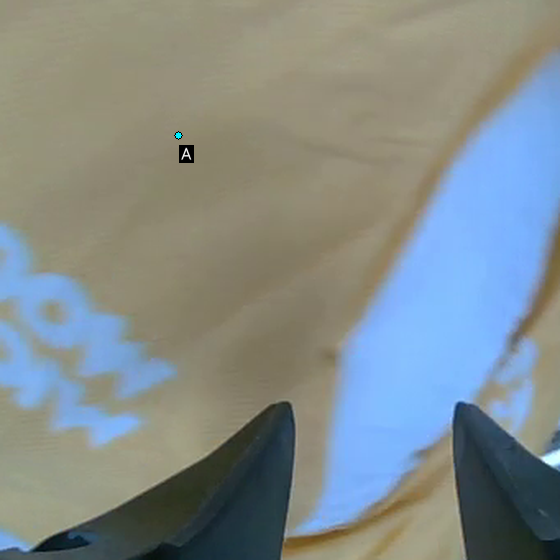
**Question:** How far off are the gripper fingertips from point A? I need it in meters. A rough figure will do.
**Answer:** 0.14

